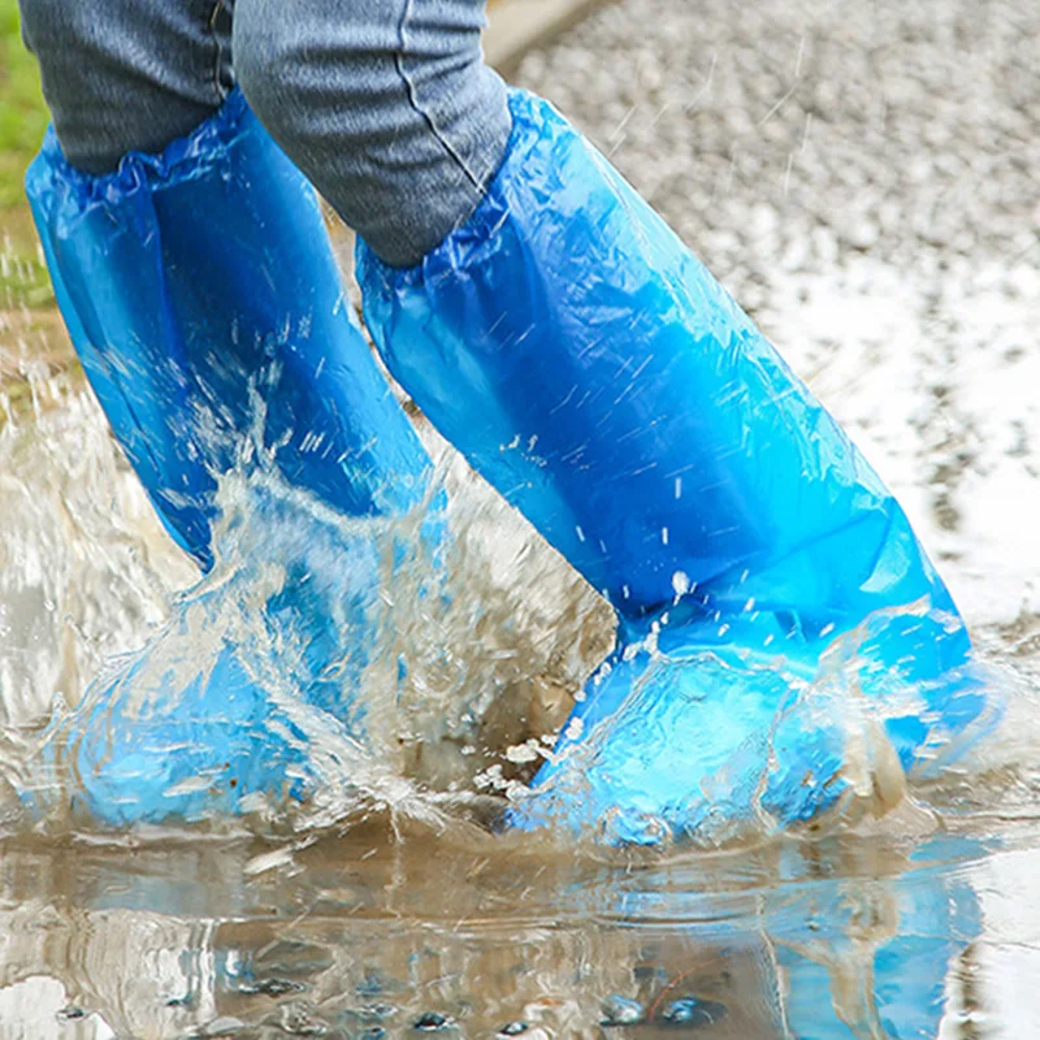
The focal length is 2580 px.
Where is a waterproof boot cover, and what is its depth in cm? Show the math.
Position in the image: (675, 507)
Edges: (488, 190), (846, 798)
Size in pixels = √((846 − 488)² + (798 − 190)²) = 706 px
Actual size ≈ 38.0 cm
Distance from the camera = focal length × actual size / size in pixels = 2580 × 38.0 / 706 = 138.9 cm
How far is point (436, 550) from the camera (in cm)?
150.7
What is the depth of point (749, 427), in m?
1.39
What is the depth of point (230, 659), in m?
1.49
